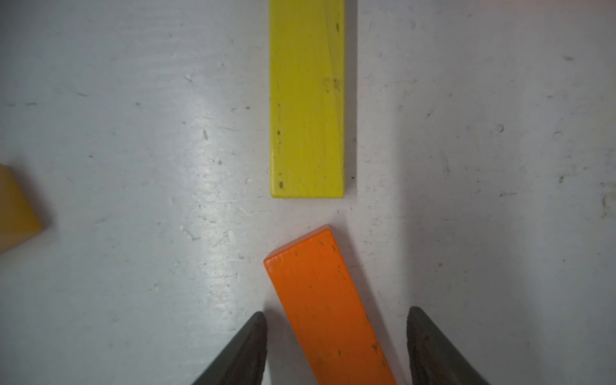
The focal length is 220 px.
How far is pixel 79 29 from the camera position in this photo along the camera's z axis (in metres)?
0.09

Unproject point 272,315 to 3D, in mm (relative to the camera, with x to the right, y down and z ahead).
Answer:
(-21, 48, 95)

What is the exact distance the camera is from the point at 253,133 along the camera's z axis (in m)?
0.09

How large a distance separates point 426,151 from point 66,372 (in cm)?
17.7

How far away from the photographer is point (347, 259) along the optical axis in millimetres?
97

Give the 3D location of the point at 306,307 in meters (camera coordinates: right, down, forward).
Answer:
(-0.005, 0.040, 0.084)

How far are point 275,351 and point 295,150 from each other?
0.08 m

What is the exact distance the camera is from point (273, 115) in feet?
0.27

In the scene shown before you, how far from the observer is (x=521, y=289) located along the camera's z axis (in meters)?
0.10

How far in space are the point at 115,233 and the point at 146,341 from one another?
4.5cm

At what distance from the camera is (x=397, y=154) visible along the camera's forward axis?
0.10 metres

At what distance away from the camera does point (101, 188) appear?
90 mm

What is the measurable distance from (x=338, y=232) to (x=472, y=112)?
0.268ft

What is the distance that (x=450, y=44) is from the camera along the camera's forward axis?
0.10m

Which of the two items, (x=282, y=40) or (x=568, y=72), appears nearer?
(x=282, y=40)
